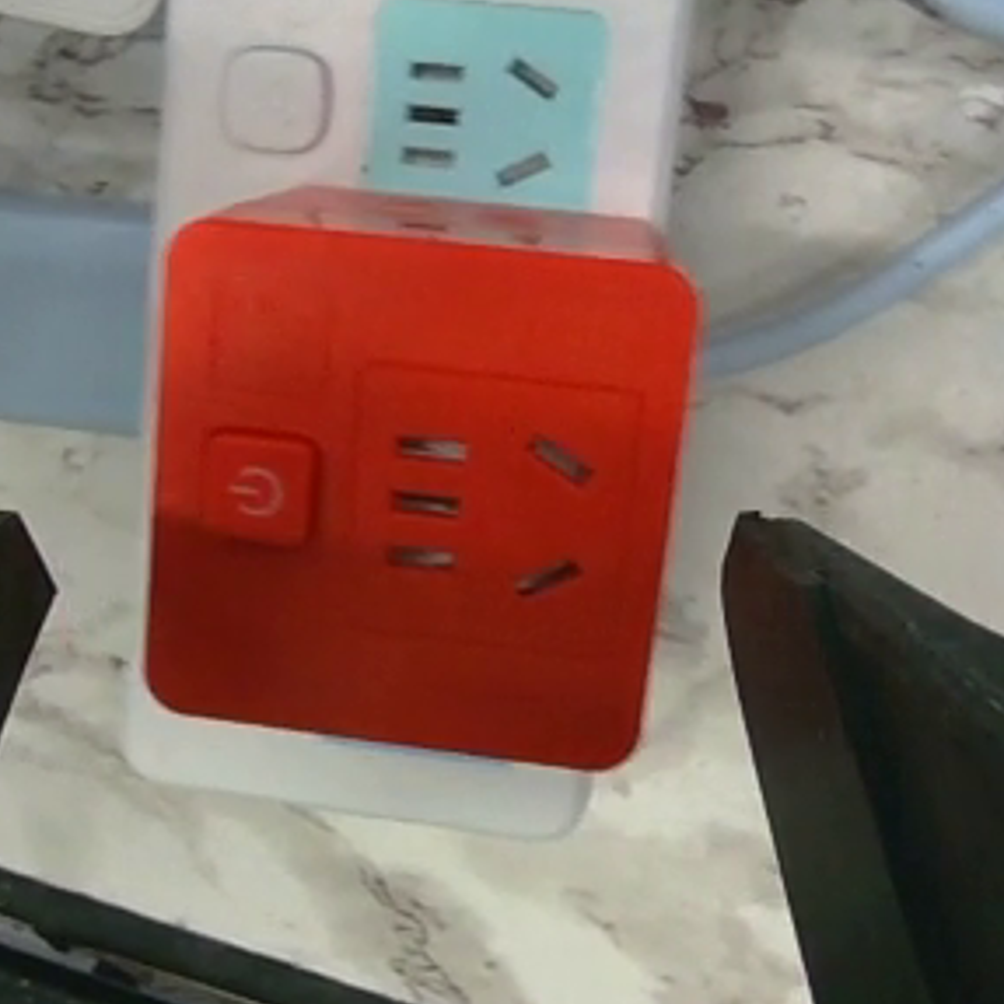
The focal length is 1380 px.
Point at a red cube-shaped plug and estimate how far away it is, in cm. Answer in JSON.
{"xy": [421, 414], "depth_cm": 15.0}
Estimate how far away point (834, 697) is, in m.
0.115
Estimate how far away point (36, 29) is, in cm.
27.9
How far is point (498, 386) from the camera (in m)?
0.149
